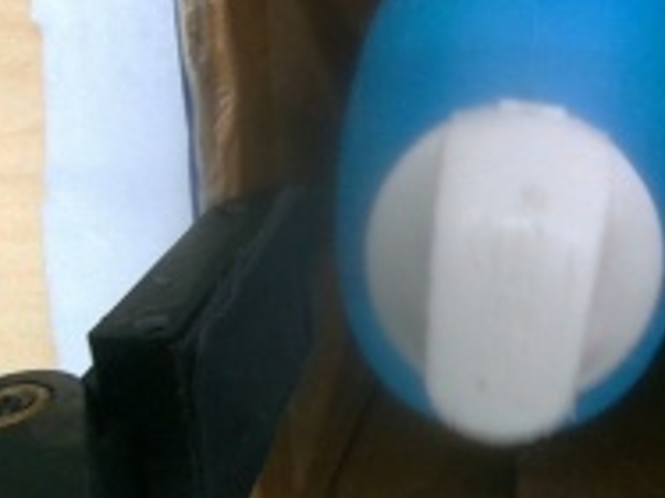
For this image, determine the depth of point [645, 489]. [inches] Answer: approx. 5.7 inches
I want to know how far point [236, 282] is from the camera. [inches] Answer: approx. 3.1 inches
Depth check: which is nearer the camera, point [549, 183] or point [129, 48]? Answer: point [549, 183]
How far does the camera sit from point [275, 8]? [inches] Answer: approx. 5.4 inches
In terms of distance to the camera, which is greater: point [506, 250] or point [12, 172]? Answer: point [12, 172]
